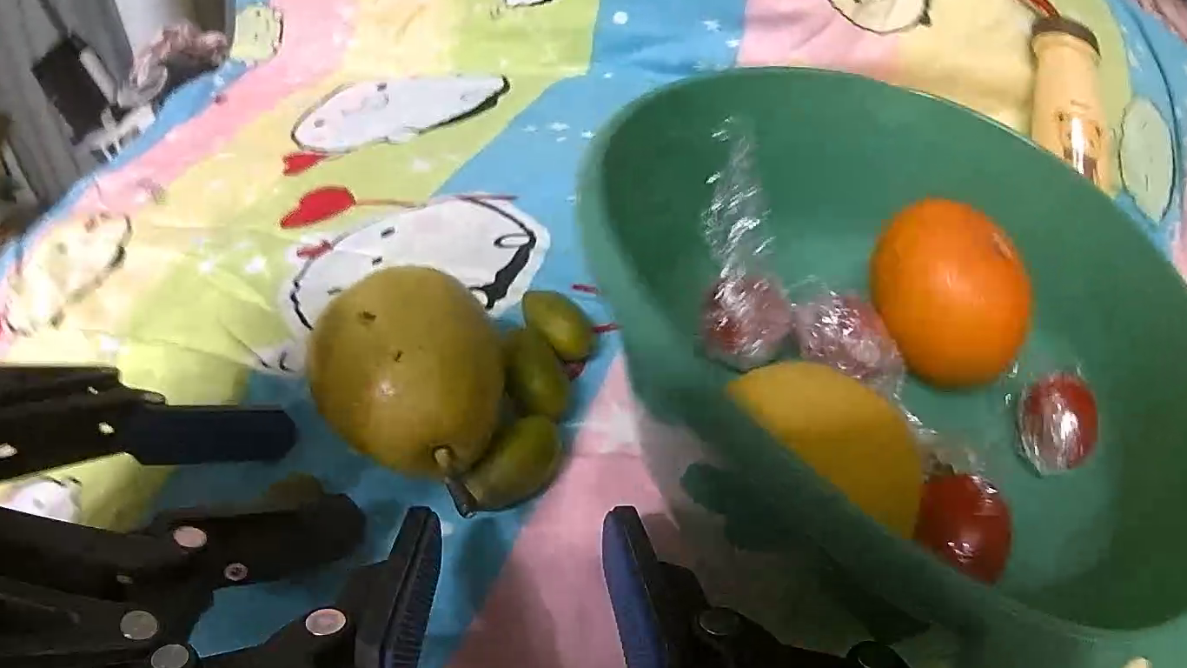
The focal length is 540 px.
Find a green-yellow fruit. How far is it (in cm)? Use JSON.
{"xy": [403, 350], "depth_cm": 12.2}
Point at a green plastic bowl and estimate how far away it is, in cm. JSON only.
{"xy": [866, 147], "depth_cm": 16.5}
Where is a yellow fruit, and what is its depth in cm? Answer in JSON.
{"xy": [838, 425], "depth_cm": 9.4}
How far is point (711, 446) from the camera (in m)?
0.081
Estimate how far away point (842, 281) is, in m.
0.172
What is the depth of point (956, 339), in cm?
12.5
